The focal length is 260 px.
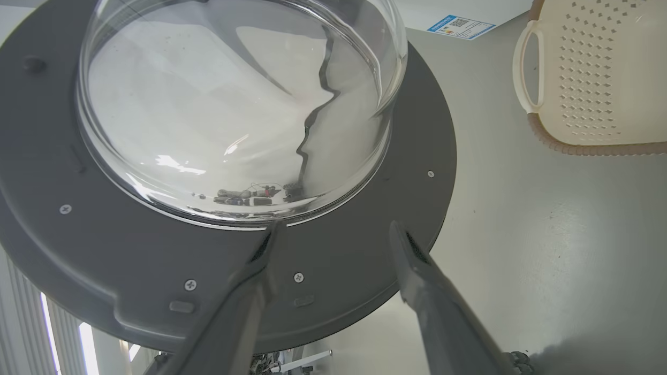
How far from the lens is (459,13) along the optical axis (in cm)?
47.7

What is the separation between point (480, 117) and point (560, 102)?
29.8cm

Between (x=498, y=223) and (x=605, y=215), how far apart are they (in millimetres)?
189

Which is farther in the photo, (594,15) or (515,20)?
(515,20)

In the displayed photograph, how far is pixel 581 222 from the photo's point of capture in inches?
15.03

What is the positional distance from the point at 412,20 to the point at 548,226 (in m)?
0.44

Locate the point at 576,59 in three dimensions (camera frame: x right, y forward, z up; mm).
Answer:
(280, 302, 148)

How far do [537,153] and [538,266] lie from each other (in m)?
0.20

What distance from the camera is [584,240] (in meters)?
0.37

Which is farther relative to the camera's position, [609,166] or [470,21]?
[470,21]

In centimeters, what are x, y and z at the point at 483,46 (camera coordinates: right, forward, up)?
(32.2, 57.9, 30.5)

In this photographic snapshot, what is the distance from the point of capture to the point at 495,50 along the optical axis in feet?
1.79

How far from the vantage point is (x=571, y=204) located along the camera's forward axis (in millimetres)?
396

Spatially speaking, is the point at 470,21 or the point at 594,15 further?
the point at 470,21

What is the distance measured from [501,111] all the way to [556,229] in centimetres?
25.1

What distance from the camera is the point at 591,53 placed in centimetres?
30.2

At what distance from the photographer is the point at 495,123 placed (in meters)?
0.54

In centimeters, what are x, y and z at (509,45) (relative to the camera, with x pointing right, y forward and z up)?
(33.8, 51.3, 27.3)

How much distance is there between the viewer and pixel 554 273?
413 mm

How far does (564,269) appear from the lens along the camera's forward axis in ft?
1.31

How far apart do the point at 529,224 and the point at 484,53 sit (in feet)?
1.21
